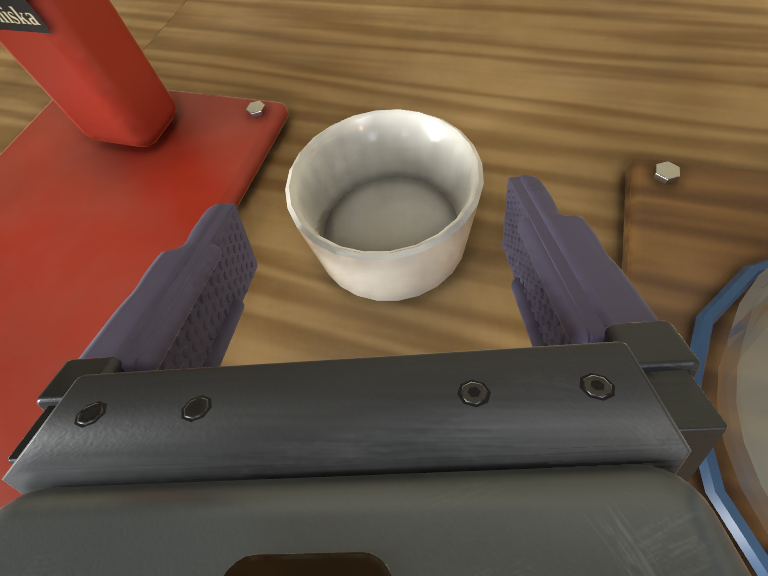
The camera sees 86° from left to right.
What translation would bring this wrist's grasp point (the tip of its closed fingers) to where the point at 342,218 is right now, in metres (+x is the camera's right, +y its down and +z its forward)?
(-0.017, -0.012, 0.060)

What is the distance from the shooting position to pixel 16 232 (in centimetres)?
22.3

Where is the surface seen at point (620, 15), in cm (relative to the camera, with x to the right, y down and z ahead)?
(15.9, -18.3, 27.6)

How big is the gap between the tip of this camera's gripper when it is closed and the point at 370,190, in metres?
0.07

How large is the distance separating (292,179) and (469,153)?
76 millimetres

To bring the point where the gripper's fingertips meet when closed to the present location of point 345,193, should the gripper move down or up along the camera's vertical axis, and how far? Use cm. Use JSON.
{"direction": "up", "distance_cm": 2.7}

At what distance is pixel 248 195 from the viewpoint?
0.23m

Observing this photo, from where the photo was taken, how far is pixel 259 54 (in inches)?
11.79

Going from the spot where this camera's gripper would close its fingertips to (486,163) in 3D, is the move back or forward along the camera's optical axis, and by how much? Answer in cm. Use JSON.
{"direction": "forward", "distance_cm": 7.5}

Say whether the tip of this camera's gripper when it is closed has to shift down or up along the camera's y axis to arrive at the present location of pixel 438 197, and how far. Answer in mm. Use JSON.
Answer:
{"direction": "up", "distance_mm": 23}

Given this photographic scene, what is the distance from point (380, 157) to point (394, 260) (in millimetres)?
80

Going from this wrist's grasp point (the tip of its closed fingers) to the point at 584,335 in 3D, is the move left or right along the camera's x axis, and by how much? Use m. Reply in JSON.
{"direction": "right", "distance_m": 0.044}

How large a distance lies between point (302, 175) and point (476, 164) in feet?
0.25

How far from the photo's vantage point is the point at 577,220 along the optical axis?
112 millimetres

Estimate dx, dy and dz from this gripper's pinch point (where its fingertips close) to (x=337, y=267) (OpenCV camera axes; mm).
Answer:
(-15, 15, 21)

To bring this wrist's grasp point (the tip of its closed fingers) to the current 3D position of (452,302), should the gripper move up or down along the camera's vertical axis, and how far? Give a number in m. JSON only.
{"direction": "down", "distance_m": 0.030}

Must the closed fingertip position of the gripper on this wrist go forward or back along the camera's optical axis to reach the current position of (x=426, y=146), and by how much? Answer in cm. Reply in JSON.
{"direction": "forward", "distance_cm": 4.7}

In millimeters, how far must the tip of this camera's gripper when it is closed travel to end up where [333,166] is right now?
66

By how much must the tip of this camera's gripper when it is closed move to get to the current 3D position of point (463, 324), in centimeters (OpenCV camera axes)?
(4.0, 4.0, 3.2)

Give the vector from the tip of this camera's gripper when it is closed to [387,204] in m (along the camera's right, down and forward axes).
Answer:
(0.006, -0.020, 0.061)
